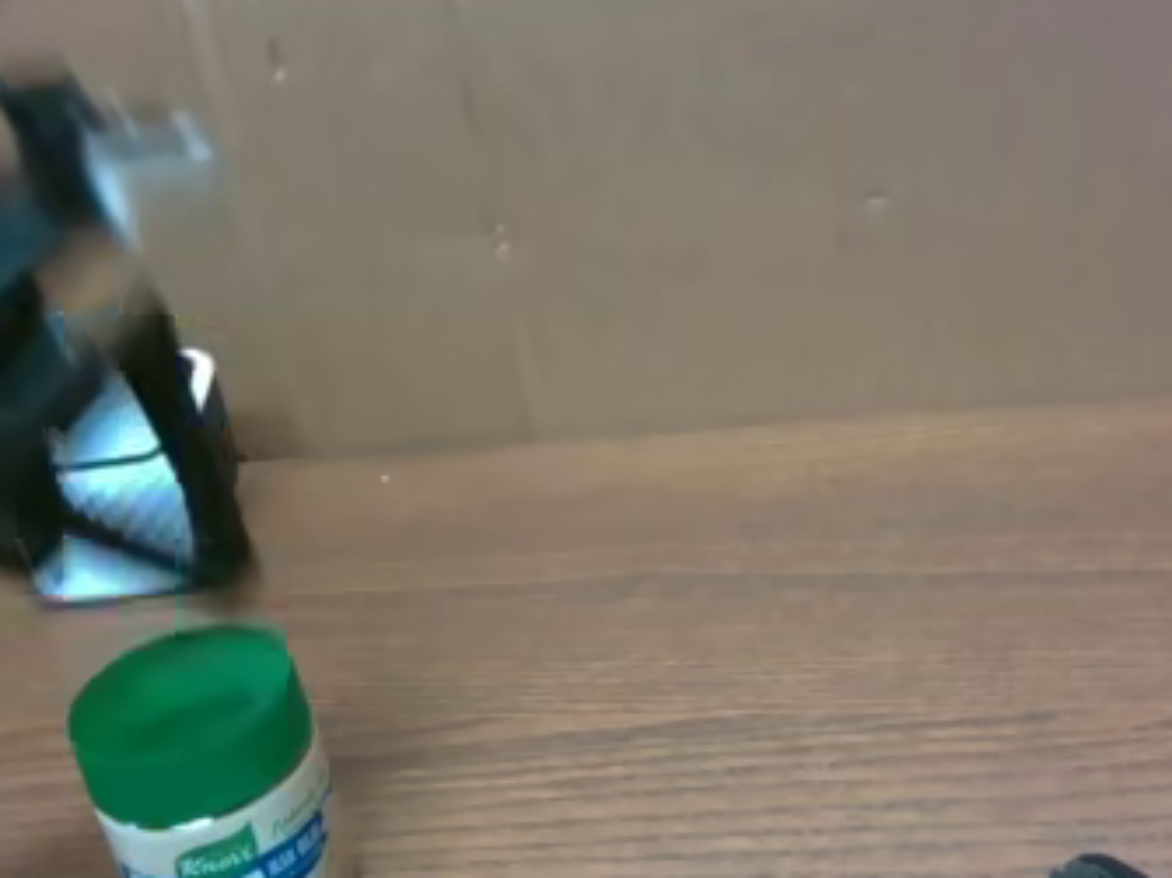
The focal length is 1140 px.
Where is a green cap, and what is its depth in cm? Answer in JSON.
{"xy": [187, 722], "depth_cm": 31.1}
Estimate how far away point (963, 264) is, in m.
0.564
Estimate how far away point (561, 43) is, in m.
0.561
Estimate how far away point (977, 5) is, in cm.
51.2
